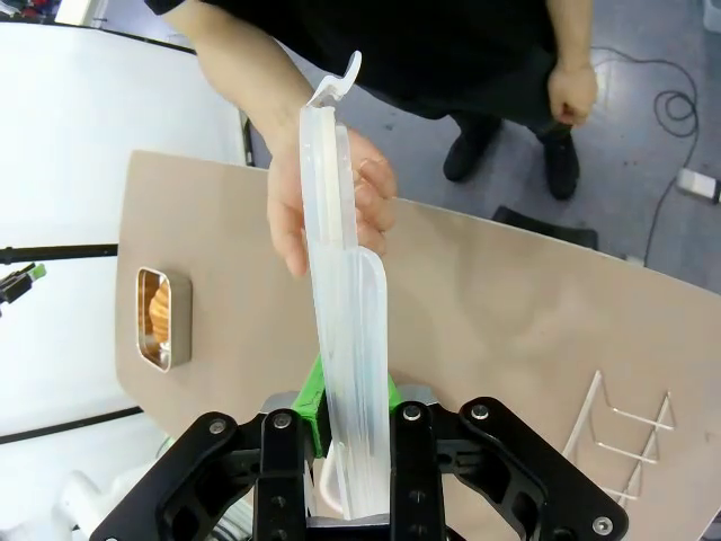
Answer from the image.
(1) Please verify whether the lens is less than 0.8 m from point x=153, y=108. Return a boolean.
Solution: false
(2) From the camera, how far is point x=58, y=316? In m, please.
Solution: 1.371
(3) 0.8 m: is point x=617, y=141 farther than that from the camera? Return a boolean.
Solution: true
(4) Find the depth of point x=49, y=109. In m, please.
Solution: 1.084
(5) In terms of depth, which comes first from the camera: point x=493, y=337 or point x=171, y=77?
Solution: point x=493, y=337
